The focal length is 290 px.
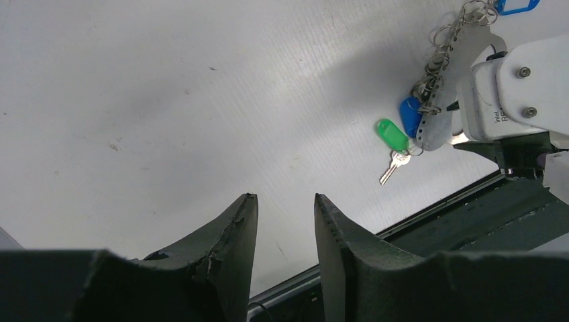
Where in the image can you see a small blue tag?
(516, 5)

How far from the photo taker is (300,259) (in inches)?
15.06

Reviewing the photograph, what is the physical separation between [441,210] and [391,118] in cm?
15.2

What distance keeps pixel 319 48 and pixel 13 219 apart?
38.7 cm

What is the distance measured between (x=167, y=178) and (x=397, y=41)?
0.289 meters

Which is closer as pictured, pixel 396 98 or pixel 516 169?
pixel 516 169

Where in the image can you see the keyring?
(444, 94)

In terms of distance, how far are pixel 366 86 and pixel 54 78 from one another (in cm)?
31.5

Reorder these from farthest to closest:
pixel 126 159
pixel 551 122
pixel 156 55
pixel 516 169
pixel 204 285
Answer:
pixel 126 159 > pixel 156 55 > pixel 516 169 > pixel 551 122 > pixel 204 285

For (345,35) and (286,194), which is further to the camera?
(286,194)

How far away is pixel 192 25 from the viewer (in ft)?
0.911

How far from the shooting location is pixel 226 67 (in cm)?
29.3

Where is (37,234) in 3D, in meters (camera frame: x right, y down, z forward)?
(-0.291, 0.083, 0.334)

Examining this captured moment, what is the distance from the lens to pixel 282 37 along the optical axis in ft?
0.949

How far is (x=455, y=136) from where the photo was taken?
1.116 feet

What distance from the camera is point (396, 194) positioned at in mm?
363

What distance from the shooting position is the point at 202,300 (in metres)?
0.058

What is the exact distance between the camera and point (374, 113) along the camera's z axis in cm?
32.5

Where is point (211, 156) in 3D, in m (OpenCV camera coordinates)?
(-0.085, -0.007, 0.323)
